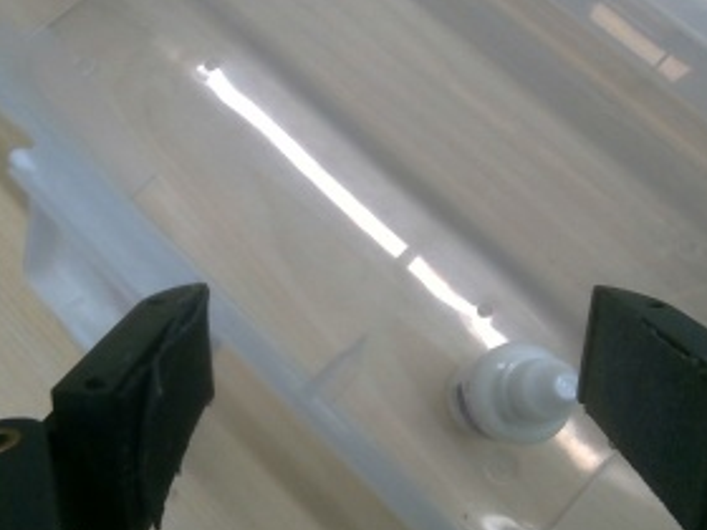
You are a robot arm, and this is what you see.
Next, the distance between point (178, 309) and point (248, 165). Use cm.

16.2 centimetres

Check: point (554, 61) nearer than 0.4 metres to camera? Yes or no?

Yes

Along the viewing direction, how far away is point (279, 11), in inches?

10.2 inches

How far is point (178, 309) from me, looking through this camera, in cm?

8.7 centimetres

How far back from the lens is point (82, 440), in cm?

6.6 centimetres

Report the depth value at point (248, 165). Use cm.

24.1 centimetres

